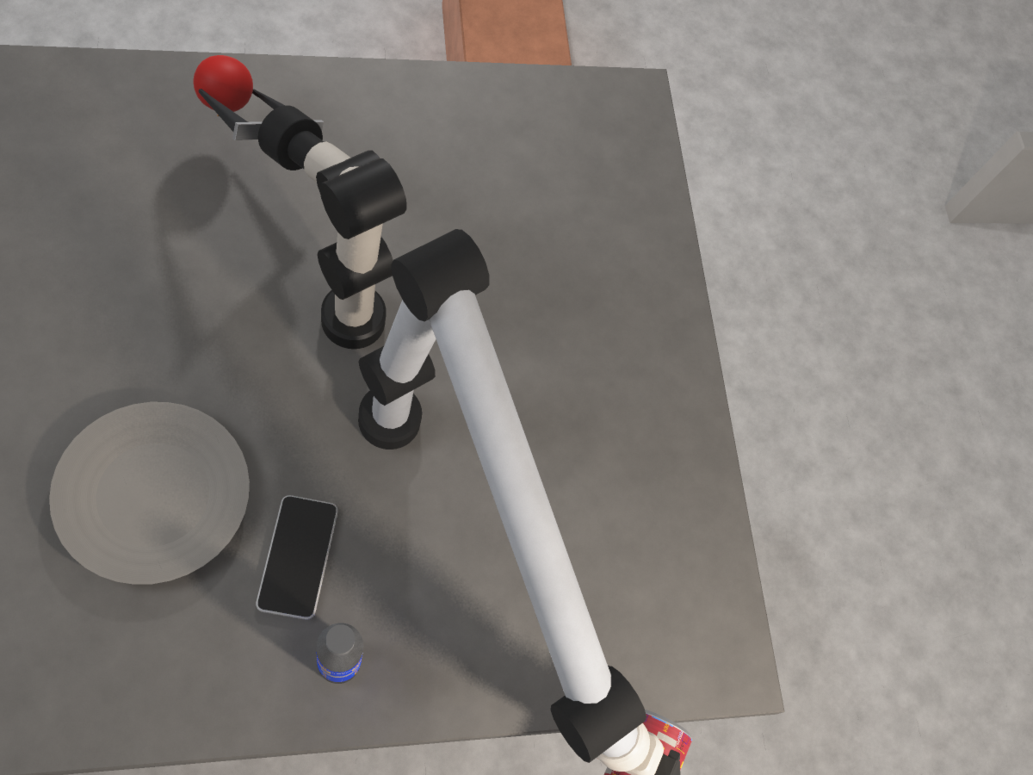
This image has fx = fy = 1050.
The depth at the bottle at column 339, row 653 is 3.6 ft.
The depth at the phone at column 297, row 558 is 4.2 ft.
Looking through the camera, the spot at pixel column 111, row 481 is about 4.2 ft away.
Relative to the camera, the plate at column 149, row 492 sits at a depth of 4.2 ft.
Judging by eye, the spot at pixel column 156, row 452 is 4.3 ft from the camera.
Depth comparison of the spot at pixel column 1024, row 195 and the spot at pixel column 9, row 121: the farther is the spot at pixel column 1024, row 195.
